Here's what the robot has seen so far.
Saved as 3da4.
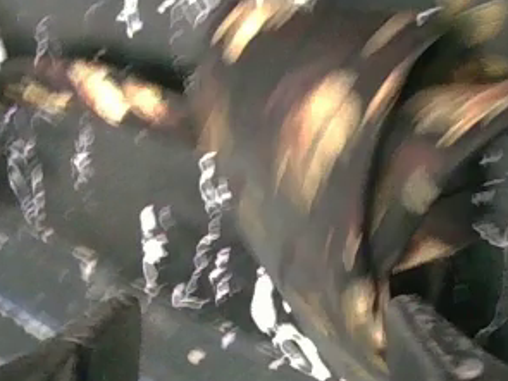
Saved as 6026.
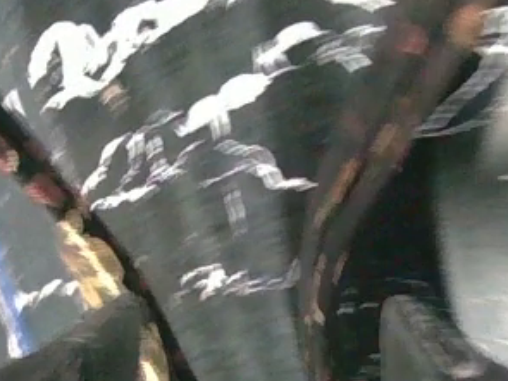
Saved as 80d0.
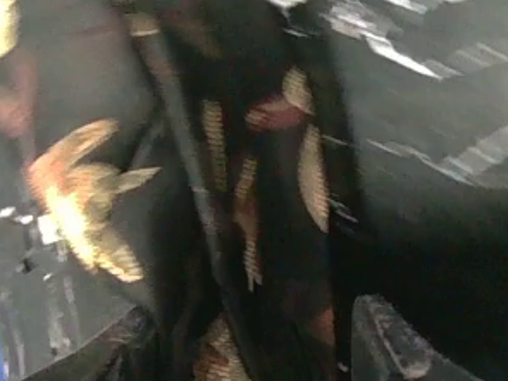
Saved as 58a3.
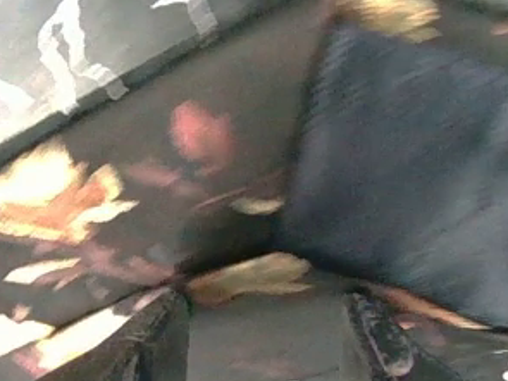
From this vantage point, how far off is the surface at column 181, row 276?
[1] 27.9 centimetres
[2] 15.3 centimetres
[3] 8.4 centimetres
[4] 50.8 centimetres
[2]
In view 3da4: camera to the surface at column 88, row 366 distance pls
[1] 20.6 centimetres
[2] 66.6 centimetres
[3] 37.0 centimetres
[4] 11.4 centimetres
[4]
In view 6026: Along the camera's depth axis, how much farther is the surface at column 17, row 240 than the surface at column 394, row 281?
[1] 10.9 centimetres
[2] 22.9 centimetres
[1]
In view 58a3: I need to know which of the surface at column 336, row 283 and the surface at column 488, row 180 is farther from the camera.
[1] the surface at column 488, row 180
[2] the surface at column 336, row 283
[2]
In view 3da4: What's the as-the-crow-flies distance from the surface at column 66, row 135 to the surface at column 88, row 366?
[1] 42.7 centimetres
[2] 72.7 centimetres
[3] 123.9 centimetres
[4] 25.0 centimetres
[4]
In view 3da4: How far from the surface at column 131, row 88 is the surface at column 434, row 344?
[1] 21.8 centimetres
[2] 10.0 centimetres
[1]
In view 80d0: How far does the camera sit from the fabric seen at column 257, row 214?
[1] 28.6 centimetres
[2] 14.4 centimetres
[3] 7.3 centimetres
[2]
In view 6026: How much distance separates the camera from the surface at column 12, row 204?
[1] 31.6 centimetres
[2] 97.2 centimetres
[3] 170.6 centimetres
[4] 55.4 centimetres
[1]
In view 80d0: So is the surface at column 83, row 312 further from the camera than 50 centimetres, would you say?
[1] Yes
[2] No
[2]
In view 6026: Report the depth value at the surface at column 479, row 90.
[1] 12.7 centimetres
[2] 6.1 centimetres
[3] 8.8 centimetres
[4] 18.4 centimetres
[4]
